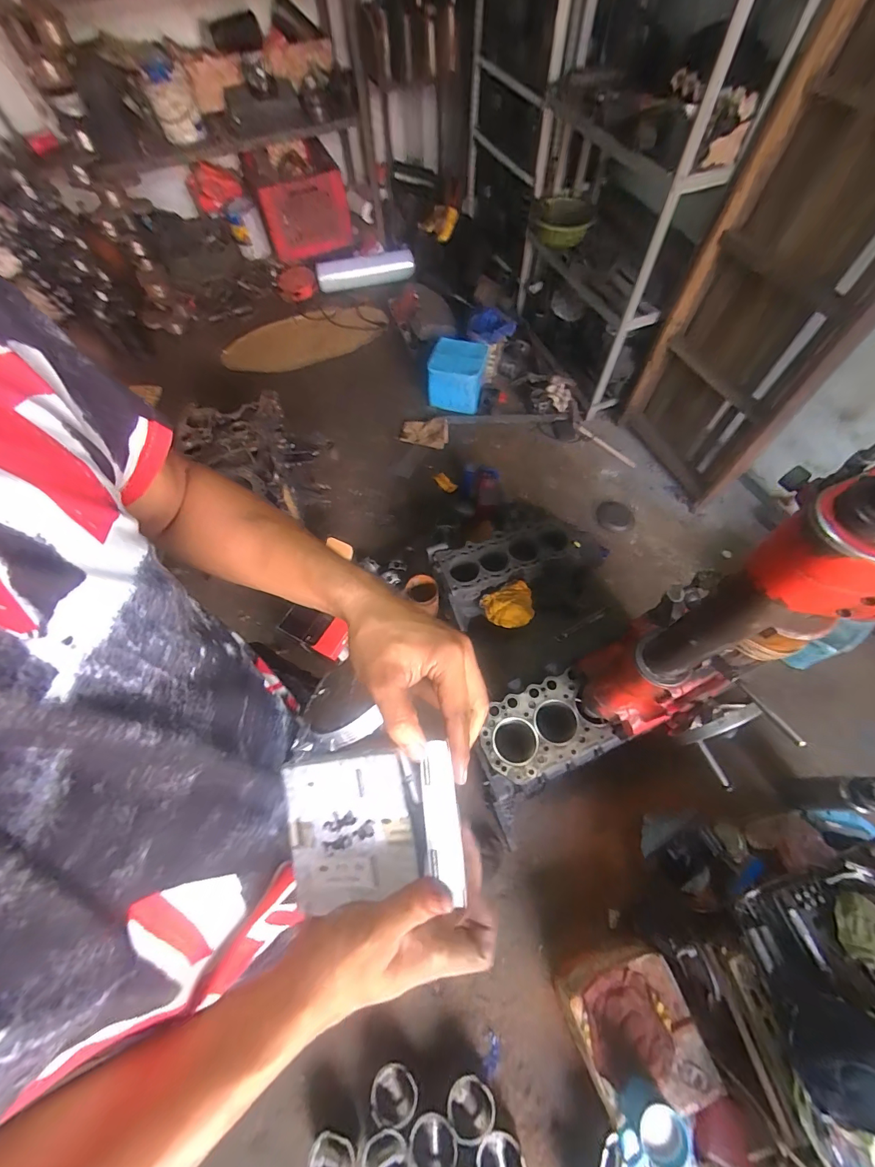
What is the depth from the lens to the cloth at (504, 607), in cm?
121.5
